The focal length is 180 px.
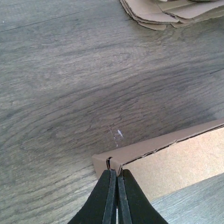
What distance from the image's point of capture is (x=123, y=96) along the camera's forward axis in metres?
0.273

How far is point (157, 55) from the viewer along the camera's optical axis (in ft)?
1.001

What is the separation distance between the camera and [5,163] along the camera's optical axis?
225mm

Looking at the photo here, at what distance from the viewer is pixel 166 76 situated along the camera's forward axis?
0.294 m

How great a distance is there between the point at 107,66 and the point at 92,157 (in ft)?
0.456

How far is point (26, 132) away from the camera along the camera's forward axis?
240mm

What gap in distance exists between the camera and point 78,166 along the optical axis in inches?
9.23

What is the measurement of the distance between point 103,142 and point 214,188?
16.6 cm

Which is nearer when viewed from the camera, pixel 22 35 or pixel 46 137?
pixel 46 137

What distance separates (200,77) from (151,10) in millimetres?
146

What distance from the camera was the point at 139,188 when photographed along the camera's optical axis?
0.228 feet

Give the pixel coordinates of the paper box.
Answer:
(188, 153)

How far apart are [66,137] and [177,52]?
231mm

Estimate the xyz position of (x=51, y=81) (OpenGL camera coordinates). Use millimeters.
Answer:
(-88, 45, -267)

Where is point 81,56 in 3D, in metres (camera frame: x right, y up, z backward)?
(-0.048, 0.087, -0.286)

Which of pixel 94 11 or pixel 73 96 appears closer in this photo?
pixel 73 96

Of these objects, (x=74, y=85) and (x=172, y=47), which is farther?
(x=172, y=47)

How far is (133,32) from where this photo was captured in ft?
1.030
